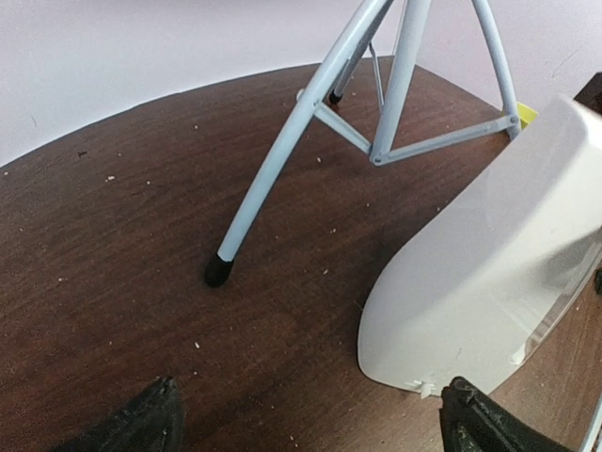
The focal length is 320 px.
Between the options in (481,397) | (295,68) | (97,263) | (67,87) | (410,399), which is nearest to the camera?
(481,397)

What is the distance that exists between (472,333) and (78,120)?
0.58m

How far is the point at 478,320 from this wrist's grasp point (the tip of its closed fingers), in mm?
95

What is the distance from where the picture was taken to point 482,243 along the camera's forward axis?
0.410 feet

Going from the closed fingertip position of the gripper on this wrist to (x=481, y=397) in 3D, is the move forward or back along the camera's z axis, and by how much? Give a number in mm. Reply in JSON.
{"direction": "back", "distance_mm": 20}

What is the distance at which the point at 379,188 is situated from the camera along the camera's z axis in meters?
0.35

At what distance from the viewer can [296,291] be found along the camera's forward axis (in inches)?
9.95

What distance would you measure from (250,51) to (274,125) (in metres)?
0.24

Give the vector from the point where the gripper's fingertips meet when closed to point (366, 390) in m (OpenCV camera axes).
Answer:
(0.039, 0.056, 0.110)

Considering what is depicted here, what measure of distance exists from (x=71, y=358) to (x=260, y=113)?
390 millimetres

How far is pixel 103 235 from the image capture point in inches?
10.47

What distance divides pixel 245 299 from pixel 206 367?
0.206 feet

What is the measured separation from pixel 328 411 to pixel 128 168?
0.34 metres

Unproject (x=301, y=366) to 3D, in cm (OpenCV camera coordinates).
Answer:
(-0.5, 9.3, 21.2)

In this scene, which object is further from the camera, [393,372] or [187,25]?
[187,25]

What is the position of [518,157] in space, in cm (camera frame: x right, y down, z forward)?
(9.3, -3.4, 11.6)

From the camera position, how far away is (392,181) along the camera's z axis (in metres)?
0.36

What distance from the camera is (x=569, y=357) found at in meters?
0.22

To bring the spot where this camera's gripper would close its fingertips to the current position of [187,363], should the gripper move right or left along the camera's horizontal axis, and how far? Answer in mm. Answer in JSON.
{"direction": "left", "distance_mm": 88}

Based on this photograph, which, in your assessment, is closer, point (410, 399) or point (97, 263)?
point (410, 399)

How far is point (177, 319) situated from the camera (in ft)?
0.73

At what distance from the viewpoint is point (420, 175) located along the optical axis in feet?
1.24

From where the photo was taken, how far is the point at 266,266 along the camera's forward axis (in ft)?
0.87

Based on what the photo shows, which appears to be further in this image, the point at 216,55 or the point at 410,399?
the point at 216,55

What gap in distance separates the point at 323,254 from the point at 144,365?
6.86 inches

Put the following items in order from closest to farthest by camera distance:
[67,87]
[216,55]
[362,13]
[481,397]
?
[481,397], [362,13], [67,87], [216,55]

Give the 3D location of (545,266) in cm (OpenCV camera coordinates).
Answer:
(10.0, 1.3, 10.8)
